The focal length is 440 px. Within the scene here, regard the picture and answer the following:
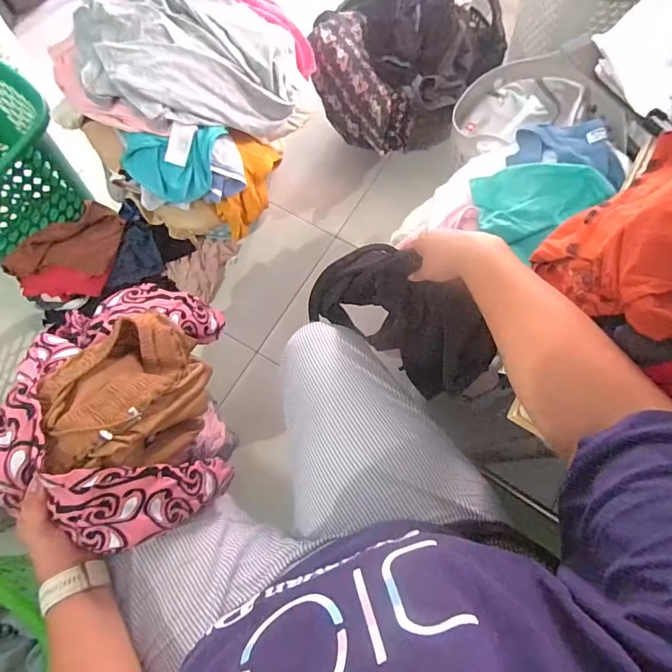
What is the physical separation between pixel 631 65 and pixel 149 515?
2.495 feet

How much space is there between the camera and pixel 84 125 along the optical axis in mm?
744

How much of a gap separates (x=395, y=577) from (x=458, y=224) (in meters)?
0.554

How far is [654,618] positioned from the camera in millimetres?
215

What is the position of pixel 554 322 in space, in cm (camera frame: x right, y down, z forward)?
(18.6, -1.1, 37.4)

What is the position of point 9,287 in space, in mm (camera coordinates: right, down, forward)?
(-908, -136, 1222)

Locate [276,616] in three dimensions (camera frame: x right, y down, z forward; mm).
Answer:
(-40, 189, 296)

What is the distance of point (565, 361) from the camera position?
0.350 meters

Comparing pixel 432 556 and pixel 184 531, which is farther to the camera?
pixel 184 531

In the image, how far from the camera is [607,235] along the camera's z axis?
15.73 inches

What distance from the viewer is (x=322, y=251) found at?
1.243 meters

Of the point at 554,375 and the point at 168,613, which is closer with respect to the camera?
the point at 554,375

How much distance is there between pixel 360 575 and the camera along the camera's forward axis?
11.96 inches

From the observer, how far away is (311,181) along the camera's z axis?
47.42 inches

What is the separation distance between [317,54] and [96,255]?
2.372ft

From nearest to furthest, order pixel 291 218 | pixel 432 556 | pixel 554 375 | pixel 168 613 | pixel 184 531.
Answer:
pixel 432 556
pixel 554 375
pixel 168 613
pixel 184 531
pixel 291 218

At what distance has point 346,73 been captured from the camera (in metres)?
1.027

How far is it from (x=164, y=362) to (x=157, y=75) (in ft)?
1.419

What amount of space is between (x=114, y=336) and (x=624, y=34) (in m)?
0.711

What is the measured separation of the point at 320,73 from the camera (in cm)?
107.9

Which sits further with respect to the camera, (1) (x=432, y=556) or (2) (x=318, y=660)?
(1) (x=432, y=556)

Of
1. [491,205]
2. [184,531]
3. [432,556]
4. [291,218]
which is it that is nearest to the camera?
[432,556]

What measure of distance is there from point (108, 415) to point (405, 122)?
961 millimetres
